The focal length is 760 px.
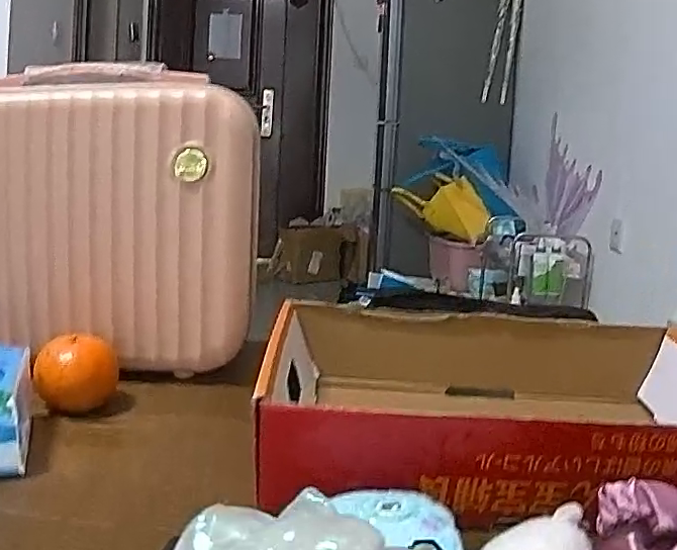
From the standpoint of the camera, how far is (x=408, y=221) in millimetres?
3199

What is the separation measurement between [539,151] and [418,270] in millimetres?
768

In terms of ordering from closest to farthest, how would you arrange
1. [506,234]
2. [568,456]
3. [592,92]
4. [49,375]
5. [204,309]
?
[568,456] < [49,375] < [204,309] < [592,92] < [506,234]

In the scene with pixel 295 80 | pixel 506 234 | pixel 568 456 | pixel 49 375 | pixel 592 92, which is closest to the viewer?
pixel 568 456

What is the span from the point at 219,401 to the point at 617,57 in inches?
73.70

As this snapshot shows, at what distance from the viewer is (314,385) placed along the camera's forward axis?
59.5cm

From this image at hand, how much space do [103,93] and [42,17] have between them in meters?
2.737

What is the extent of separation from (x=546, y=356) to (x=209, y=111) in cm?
33.4

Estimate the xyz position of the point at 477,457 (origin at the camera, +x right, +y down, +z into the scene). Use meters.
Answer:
(0.074, 0.096, 0.390)

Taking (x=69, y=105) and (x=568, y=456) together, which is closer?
(x=568, y=456)

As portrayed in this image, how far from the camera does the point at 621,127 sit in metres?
2.000

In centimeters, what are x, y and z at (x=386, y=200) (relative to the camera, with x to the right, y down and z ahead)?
(20.3, -31.7, 320.6)

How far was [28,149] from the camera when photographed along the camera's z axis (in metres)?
0.555

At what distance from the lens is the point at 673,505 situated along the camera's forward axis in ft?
1.044

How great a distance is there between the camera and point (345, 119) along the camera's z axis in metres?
4.872

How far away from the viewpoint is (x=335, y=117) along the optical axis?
4.872 metres

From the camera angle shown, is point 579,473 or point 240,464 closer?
point 579,473

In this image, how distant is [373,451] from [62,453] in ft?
0.701

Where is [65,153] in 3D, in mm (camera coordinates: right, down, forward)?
(-210, -99, 558)

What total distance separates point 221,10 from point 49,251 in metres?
4.492

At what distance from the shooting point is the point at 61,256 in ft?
1.881

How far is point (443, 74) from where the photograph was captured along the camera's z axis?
311.1 cm

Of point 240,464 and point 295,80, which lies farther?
point 295,80
